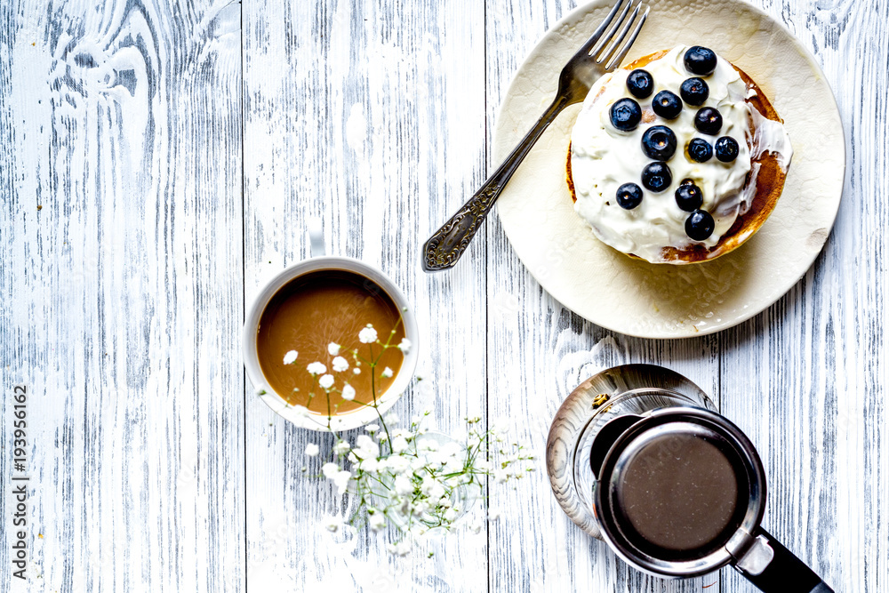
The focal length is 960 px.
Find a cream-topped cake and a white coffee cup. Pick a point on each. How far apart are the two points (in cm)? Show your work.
Cream-topped cake: at (677, 156), depth ≈ 49.9 cm
White coffee cup: at (316, 267), depth ≈ 52.2 cm
Offset across the image ≈ 19.8 cm
Depth offset = 52.2 − 49.9 = 2.3 cm
Total distance = √(offset across the image² + depth offset²) = √(19.8² + 2.3²) = 19.9 cm
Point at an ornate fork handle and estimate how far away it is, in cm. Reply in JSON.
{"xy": [482, 200], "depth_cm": 54.2}
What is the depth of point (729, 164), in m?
0.497
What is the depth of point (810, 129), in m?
0.537
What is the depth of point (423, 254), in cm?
55.0
